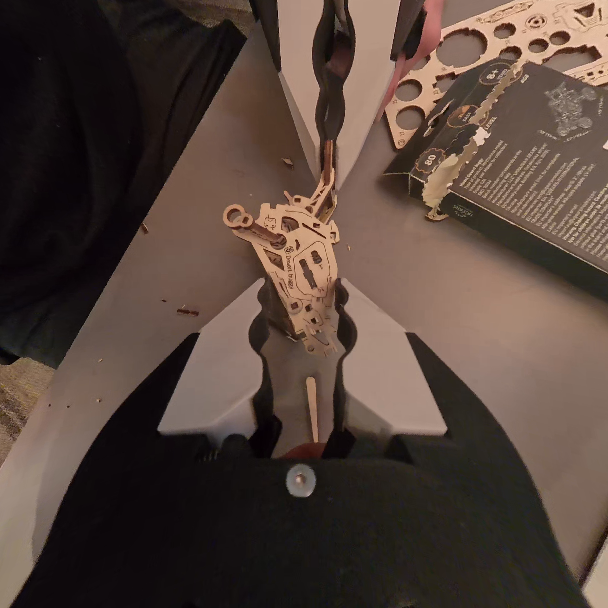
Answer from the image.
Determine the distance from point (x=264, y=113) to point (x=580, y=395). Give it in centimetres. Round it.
Roughly 31 cm.
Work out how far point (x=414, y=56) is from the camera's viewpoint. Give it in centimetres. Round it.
Looks like 16 cm.
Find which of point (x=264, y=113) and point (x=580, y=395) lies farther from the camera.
It would be point (x=264, y=113).
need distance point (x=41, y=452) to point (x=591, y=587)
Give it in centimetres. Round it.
About 39 cm, straight-line.
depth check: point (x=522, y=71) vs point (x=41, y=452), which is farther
Point (x=41, y=452) is farther.
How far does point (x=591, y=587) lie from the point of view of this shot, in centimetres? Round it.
That's 13 cm.
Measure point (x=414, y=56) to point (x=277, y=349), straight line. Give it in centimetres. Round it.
I get 21 cm.
